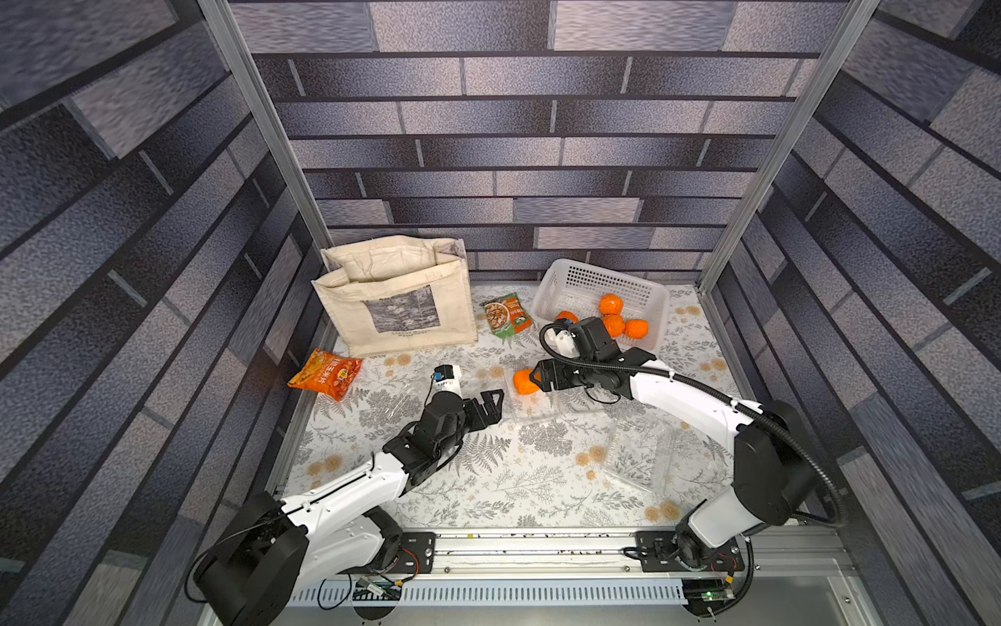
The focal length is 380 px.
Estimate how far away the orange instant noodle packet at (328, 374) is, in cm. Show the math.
Real size ≈ 13.7 cm
Edge pixels: (303, 366), (353, 381)
Size in the image = sqrt((353 - 303)^2 + (381 - 366)^2) = 52 px
Distance = focal length * real size / size in the image = 380 * 13.7 / 52 = 100.1 cm
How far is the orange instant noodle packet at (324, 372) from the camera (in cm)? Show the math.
Real size ≈ 10.6 cm
Edge pixels: (319, 391), (330, 352)
Size in the image = sqrt((330 - 319)^2 + (391 - 352)^2) = 41 px
Distance = focal length * real size / size in the image = 380 * 10.6 / 41 = 98.2 cm
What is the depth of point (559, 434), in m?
0.91
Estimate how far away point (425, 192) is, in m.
1.03
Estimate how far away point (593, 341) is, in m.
0.68
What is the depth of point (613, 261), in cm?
122.1
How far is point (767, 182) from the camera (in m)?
0.97
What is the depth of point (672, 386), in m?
0.56
